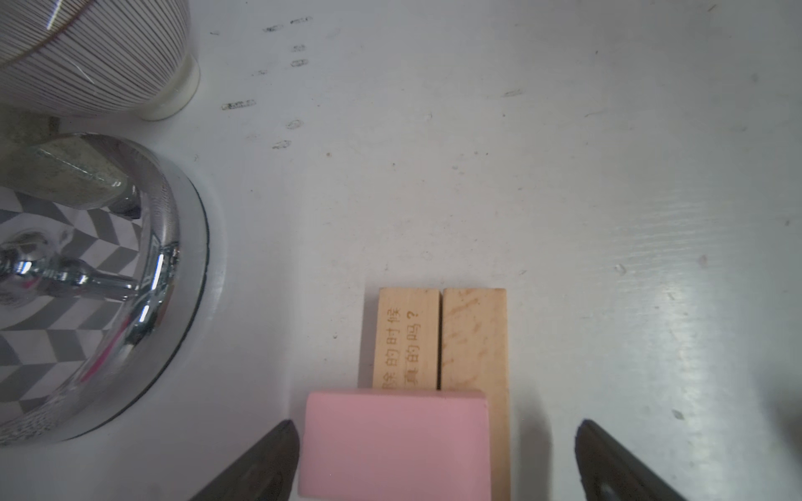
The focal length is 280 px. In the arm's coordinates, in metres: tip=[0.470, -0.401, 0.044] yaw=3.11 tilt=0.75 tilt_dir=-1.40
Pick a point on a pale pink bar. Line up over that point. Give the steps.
Pale pink bar: pixel (391, 446)
Spot straight below the gripper: (430, 436)
Gap right in the picture ≈ -0.011 m
Gap up in the picture ≈ -0.001 m
Picture right, in the arm's axes = (cos(yaw), sin(yaw)) = (cos(3.11), sin(3.11)) = (-1.000, 0.032)
Picture up, in the arm's axes = (-sin(yaw), cos(yaw)) = (-0.032, -1.000)
Move = gap right * picture right + gap up * picture up = -0.011 * (-1.000, 0.032) + (-0.001) * (-0.032, -1.000) = (0.011, 0.001) m
Target = tip + move = (0.470, -0.401) + (0.011, 0.001) = (0.481, -0.400) m
Length of the move = sqrt(0.011^2 + 0.001^2) = 0.011 m
Lined up before moving (within 0.02 m)? 0.011 < 0.02, so yes
